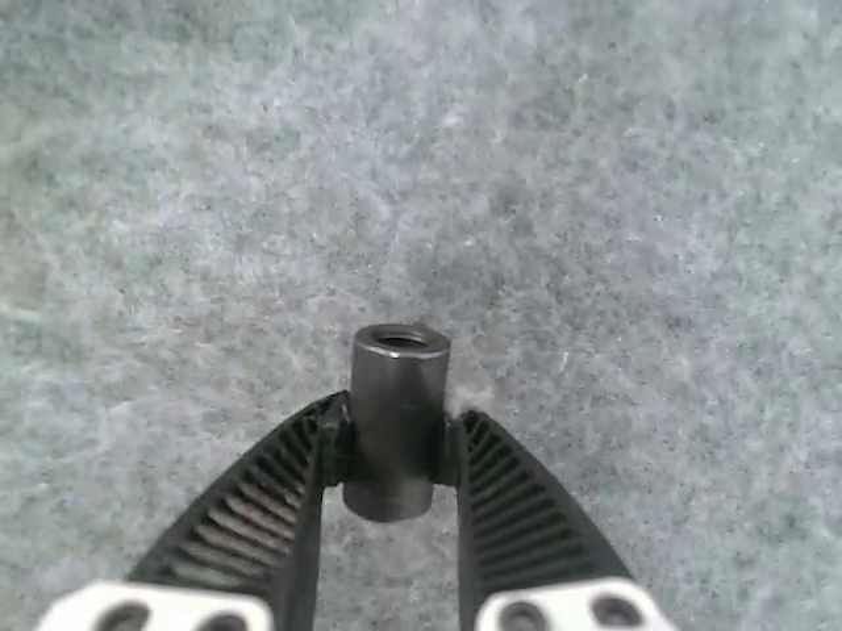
Tell me the width of the black sleeve in the real world. I need it in mm. Answer: 19 mm
How long do you think the black sleeve is (mm)? Answer: 42 mm
Could you estimate how far the black sleeve is from the camera (mm)? Answer: 115 mm
